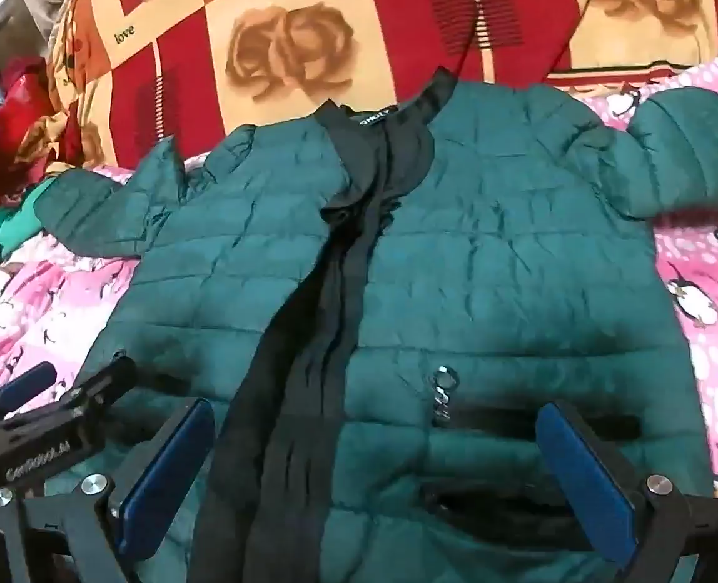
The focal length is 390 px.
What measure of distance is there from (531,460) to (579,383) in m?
0.048

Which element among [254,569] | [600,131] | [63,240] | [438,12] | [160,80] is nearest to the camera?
[254,569]

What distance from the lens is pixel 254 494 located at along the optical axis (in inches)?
7.10

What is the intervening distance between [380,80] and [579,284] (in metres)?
0.367

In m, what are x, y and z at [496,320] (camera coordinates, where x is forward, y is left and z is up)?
(0.210, -0.078, -0.017)

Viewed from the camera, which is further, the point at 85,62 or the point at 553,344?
the point at 85,62

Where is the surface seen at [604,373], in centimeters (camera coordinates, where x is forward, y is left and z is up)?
(17.2, -13.0, -4.4)

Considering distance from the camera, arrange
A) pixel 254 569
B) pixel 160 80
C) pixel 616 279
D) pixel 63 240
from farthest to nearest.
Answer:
pixel 160 80 → pixel 63 240 → pixel 616 279 → pixel 254 569

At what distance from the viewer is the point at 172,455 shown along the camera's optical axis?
0.083 meters

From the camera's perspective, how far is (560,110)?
31.7 centimetres

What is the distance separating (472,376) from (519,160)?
20.9 centimetres

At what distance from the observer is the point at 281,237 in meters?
0.309

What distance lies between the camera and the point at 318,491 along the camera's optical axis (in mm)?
178

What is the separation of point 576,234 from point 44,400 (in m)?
0.540

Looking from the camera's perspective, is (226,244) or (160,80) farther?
(160,80)

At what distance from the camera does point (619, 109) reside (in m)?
0.336

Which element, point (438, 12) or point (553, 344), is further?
point (438, 12)

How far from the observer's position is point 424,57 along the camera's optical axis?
0.411 meters

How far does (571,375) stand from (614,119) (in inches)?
13.55

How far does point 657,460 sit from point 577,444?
4.54 inches

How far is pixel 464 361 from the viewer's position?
200 mm

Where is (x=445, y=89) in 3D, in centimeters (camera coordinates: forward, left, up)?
(38.2, -9.5, 22.5)

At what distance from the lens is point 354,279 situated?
0.255m
